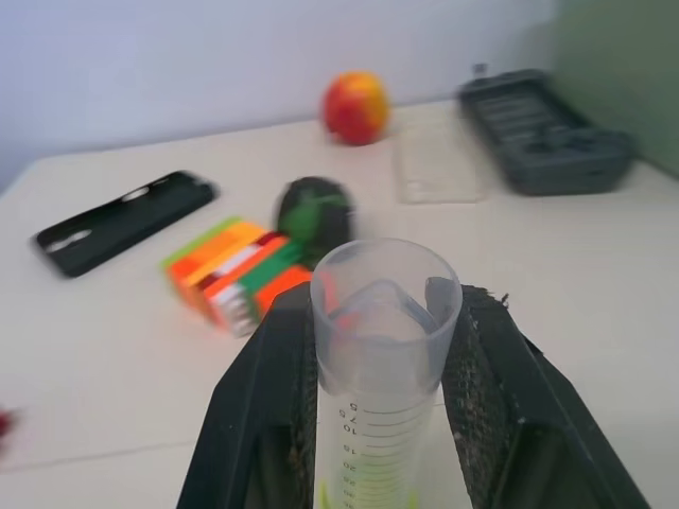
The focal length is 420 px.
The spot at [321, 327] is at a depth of 3.0 inches.
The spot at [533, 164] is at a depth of 13.0 inches.
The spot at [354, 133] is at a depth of 17.9 inches.
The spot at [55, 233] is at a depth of 15.0 inches.
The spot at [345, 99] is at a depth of 17.4 inches.
